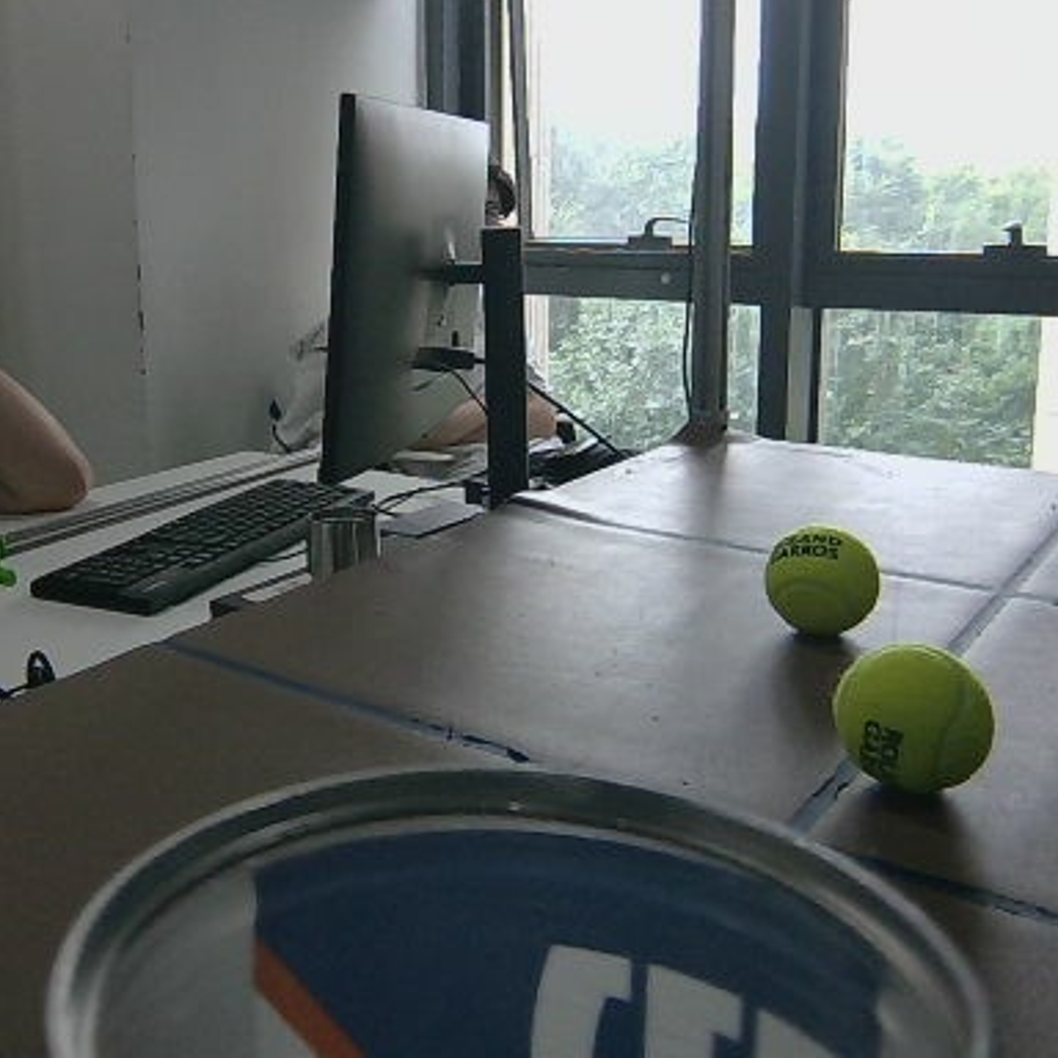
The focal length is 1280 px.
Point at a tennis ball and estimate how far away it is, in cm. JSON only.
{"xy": [913, 714], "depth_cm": 56.7}
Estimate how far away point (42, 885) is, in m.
0.515
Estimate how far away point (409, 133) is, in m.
1.143
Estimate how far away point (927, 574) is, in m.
0.912
